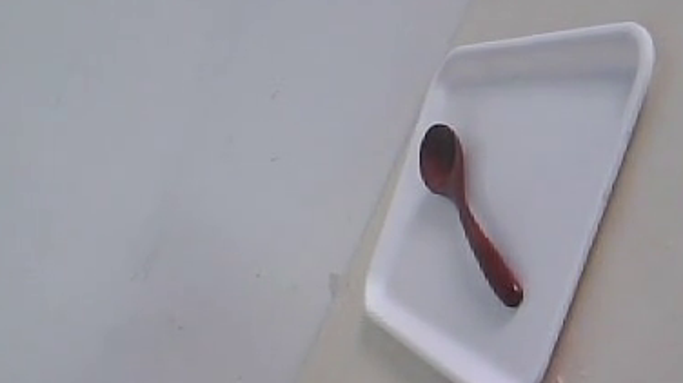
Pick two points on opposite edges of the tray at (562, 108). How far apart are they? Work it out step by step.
Physical span: about 19.9 cm
Opposite edges: (438, 370), (558, 34)
Apparent span = sqrt((558 - 438)^2 + (370 - 34)^2) = 357 px
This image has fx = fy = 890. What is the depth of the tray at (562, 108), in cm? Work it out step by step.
Distance from the camera = focal length * physical span / apparent span = 890 * 19.9 / 357 = 49.6 cm
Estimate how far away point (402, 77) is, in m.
0.663
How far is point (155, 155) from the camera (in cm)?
64.4
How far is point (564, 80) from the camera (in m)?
0.494
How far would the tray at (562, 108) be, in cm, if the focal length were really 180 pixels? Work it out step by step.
Distance from the camera = focal length * physical span / apparent span = 180 * 19.9 / 357 = 10.0 cm
